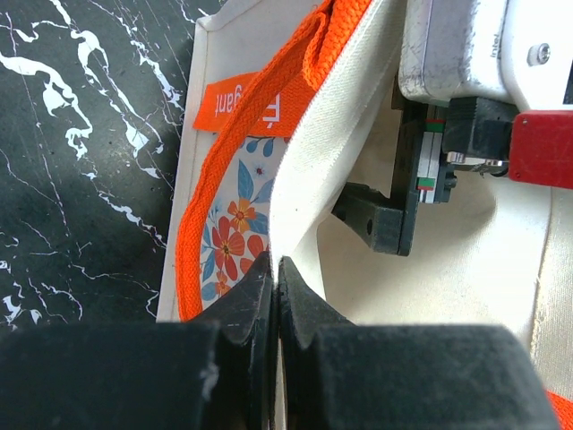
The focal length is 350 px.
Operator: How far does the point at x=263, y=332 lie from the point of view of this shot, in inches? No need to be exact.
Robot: 3
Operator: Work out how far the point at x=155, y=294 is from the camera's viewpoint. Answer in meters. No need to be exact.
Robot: 0.30
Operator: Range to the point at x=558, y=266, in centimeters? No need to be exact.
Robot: 20
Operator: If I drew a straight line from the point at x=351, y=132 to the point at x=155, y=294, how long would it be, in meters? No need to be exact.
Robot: 0.24
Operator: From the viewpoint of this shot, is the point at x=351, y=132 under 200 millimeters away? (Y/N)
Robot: Y
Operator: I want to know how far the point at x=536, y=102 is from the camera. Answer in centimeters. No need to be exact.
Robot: 10
